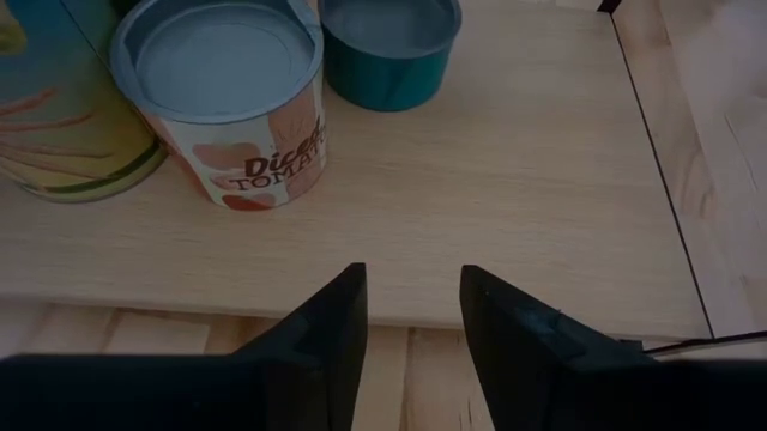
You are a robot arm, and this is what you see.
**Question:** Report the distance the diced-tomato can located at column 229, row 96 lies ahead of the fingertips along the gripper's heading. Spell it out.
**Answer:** three centimetres

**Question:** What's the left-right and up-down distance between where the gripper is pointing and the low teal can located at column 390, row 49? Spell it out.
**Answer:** one centimetre left, seven centimetres up

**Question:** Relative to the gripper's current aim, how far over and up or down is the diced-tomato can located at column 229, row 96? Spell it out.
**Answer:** six centimetres left, five centimetres up

